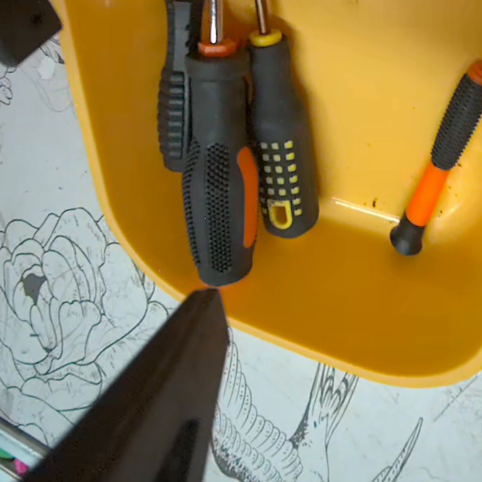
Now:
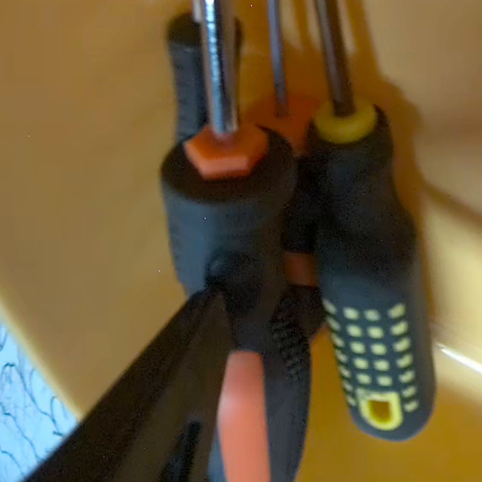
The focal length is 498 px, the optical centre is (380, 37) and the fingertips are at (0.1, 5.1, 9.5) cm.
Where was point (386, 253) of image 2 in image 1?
[287, 107]
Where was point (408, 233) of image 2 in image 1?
[300, 101]
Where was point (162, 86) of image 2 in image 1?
[161, 30]
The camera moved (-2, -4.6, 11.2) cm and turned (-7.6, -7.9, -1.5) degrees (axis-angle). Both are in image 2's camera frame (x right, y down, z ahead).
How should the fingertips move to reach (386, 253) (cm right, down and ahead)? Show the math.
In image 1: (287, 107)
Lens distortion: small
Corrected for the turn = (287, 107) rotated by (7.6, 7.9, 1.5) degrees = (356, 38)
Parallax in y = 38 - 253 = -215 px
Pixels from centre = 38 - 37 = 1 px
Depth = (focal length * move down - pixels from centre * move ahead) / parallax = (498 * (-4.6) - 1 * 11.2) / (-215) = (-2290.8 - 11.2) / (-215) = -2302 / (-215) = 10.7 cm
Right of the camera: about 0.1 cm
Down from the camera: about 4.3 cm
Offset = (right, down, depth) - fingertips = (0.1, 4.3, 10.7) - (0.1, 5.1, 9.5) = (0.0, -0.8, 1.2) cm
Would the fingertips close on that exact spot? maybe
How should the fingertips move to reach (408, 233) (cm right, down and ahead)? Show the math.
In image 1: (300, 101)
Lens distortion: small
Corrected for the turn = (300, 101) rotated by (7.6, 7.9, 1.5) degrees = (369, 33)
Parallax in y = 33 - 233 = -200 px
Pixels from centre = 33 - 37 = -4 px
Depth = (focal length * move down - pixels from centre * move ahead) / parallax = (498 * (-4.6) - (-4) * 11.2) / (-200) = (-2290.8 - (-44.8)) / (-200) = -2246 / (-200) = 11.2 cm
Right of the camera: about 0.6 cm
Down from the camera: about 4.1 cm
Offset = (right, down, depth) - fingertips = (0.6, 4.1, 11.2) - (0.1, 5.1, 9.5) = (0.5, -1.0, 1.7) cm
Would the fingertips close on that exact spot? no
